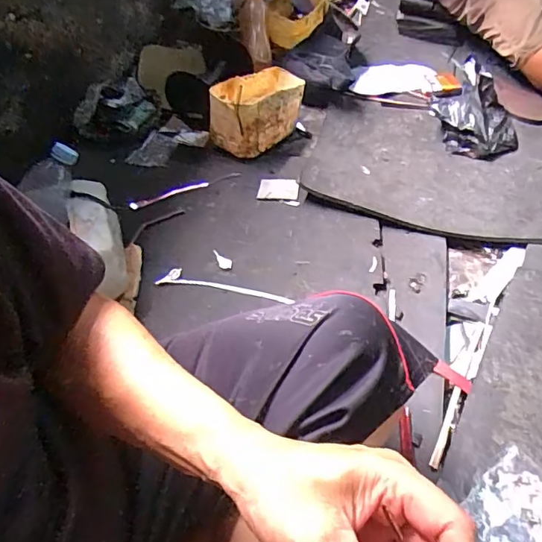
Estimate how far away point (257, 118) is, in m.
0.92
